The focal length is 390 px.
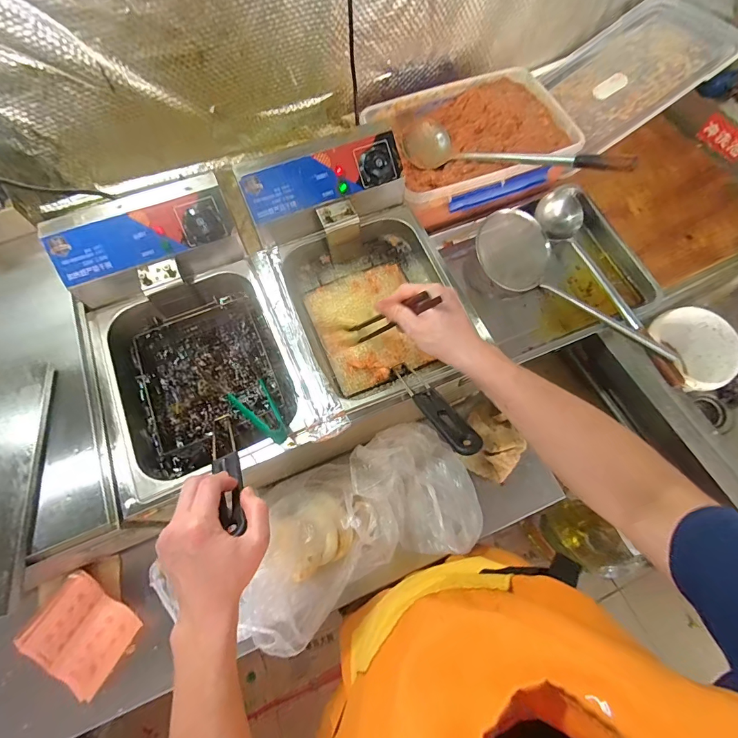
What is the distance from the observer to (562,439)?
40.6 cm

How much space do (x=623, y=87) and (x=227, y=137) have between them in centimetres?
85.2

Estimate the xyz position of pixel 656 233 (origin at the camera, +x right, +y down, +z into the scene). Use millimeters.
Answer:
(633, -298, 869)

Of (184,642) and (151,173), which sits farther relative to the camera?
(151,173)

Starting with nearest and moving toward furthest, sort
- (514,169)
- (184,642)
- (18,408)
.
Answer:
(184,642)
(18,408)
(514,169)

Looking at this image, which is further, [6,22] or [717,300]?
[717,300]

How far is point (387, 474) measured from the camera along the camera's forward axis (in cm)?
63.4

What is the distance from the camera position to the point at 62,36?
1.863 ft

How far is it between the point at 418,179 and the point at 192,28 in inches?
18.06

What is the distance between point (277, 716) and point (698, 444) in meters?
1.282

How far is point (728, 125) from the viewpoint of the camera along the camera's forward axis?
2.778ft

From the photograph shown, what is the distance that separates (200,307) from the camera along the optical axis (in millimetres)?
641

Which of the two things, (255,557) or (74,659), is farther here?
(74,659)

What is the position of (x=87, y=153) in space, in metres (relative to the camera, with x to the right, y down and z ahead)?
(-0.518, -0.397, 0.726)

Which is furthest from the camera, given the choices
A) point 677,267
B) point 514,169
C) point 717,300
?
point 717,300

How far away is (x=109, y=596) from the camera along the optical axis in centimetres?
61.3

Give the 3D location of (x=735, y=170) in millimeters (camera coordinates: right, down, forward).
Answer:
(817, -442, 879)

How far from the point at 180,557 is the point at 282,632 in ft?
0.801

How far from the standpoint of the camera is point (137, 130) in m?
0.722

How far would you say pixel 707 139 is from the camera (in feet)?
2.972

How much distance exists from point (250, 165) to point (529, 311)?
0.602 meters

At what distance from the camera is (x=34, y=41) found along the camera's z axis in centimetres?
56.0

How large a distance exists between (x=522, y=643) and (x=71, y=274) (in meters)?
0.679
